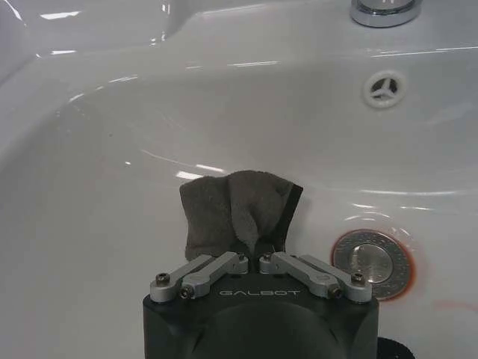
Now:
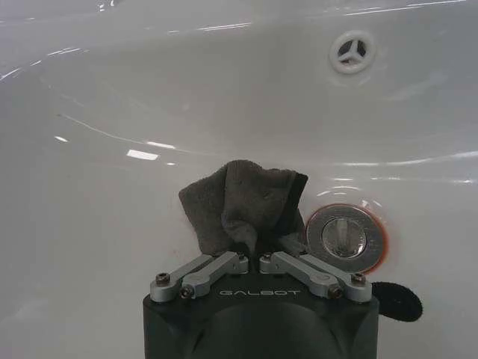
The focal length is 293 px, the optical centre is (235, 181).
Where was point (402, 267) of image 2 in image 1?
[429, 296]
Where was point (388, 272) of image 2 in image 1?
[413, 300]
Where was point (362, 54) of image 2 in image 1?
[394, 91]
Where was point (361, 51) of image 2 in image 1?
[393, 88]
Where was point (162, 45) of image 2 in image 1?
[209, 77]
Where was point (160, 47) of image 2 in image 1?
[207, 79]
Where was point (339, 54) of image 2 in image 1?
[372, 90]
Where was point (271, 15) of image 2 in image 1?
[309, 54]
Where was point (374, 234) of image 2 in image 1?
[401, 261]
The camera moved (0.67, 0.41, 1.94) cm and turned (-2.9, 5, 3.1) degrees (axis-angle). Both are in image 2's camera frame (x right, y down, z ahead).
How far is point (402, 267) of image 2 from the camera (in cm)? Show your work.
Match in image 1: (429, 296)
Lens distortion: small
Corrected for the turn = (429, 296) rotated by (2.9, -5, -3.1) degrees = (396, 265)
Shift in x = 396 − 402 = -6 px, too small to triangulate
Depth ≈ 21.6 cm
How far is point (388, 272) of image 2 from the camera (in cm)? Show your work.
Match in image 1: (413, 300)
Lens distortion: small
Corrected for the turn = (413, 300) rotated by (2.9, -5, -3.1) degrees = (382, 270)
Shift in x = 382 − 388 = -6 px, too small to triangulate
Depth ≈ 21.7 cm
